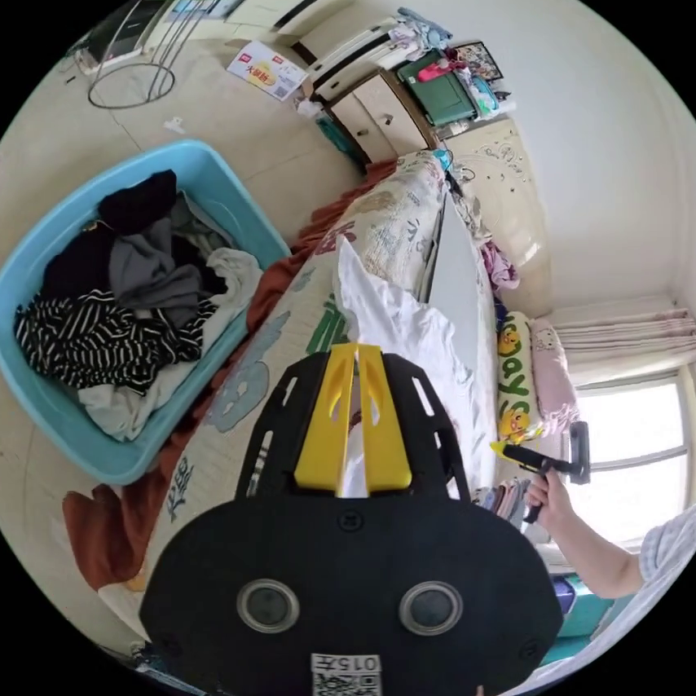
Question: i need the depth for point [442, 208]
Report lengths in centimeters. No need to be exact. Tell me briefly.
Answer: Point [442, 208] is at a depth of 80cm.

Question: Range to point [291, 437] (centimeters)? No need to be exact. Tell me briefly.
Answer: The depth of point [291, 437] is 7cm.

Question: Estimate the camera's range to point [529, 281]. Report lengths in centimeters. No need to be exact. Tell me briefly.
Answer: In this image, the depth of point [529, 281] is roughly 181cm.

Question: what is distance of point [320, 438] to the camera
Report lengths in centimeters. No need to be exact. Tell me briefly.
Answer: Measured from the camera, point [320, 438] is 7cm away.

